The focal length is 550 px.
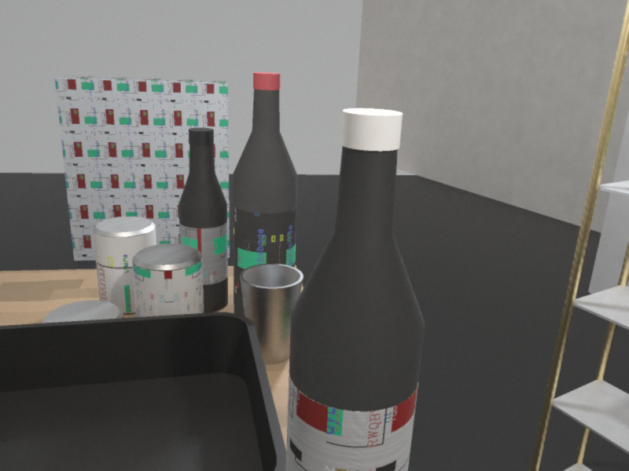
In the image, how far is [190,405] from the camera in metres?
0.524

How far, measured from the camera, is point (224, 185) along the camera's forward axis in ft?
9.445

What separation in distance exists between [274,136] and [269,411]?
1.047 ft

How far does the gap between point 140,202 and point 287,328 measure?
2424 millimetres

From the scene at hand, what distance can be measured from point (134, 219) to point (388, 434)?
51.1cm

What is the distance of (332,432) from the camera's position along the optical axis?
0.297 meters

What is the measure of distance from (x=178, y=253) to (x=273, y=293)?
0.121 metres

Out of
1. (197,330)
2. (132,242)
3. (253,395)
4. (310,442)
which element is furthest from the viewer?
(132,242)

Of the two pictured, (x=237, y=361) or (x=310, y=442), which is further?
(x=237, y=361)

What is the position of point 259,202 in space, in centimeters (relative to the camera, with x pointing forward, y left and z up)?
(62.0, 6.1, 3.7)

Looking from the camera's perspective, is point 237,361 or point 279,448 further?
point 237,361

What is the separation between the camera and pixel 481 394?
6.255 feet

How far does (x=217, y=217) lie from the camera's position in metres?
0.678

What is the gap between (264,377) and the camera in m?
0.455

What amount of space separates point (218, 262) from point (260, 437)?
28.6cm

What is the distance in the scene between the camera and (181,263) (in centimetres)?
57.8

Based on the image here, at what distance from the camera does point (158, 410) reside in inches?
20.26

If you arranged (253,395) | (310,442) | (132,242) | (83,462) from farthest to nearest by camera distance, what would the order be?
(132,242)
(253,395)
(83,462)
(310,442)

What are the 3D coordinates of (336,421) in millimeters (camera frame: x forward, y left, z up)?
(294, -12, -100)

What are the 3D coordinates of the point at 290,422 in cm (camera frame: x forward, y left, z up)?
(32.3, 1.4, -11.0)

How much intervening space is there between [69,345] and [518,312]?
2.333 m

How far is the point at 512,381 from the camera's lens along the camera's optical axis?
198.8 centimetres
